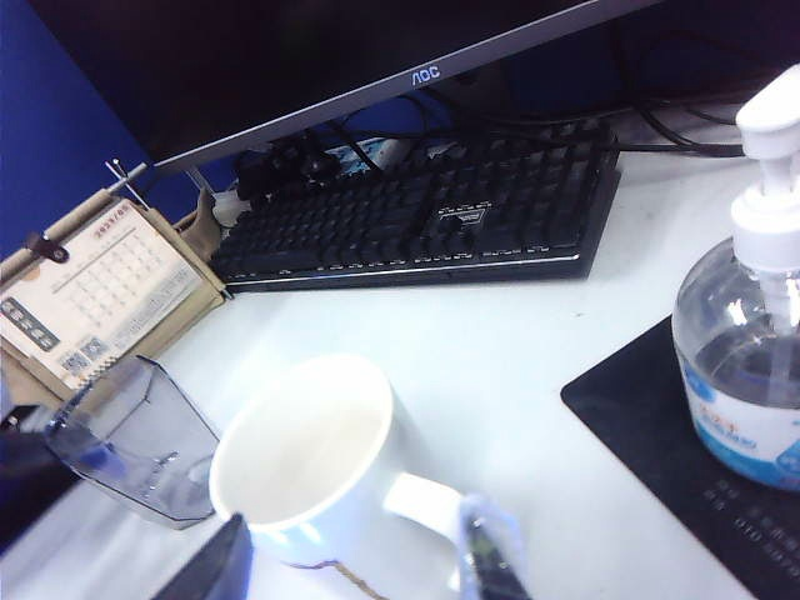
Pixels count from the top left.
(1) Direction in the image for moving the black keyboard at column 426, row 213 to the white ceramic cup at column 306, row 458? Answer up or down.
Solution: down
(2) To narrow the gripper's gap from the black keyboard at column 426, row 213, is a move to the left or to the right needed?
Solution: right
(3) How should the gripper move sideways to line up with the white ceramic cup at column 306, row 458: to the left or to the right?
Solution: left
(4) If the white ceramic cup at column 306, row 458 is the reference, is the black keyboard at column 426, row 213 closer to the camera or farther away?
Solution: farther
